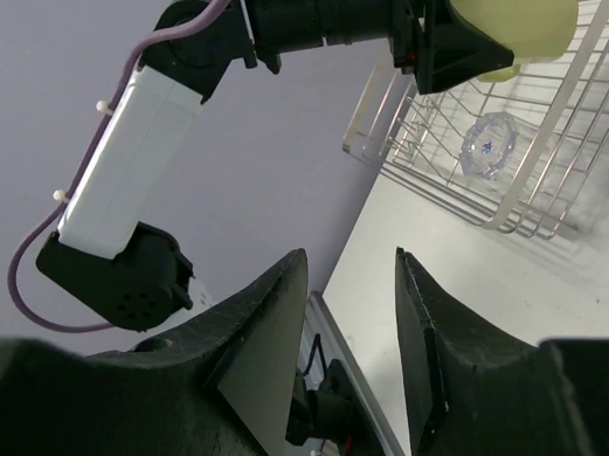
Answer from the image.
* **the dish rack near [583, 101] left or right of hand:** right
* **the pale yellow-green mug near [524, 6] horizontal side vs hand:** right
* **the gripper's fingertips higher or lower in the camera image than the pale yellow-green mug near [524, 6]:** lower
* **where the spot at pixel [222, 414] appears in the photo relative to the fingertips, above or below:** below
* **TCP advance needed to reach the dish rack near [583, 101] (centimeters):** 31.4
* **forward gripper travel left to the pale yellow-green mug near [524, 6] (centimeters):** 27.4
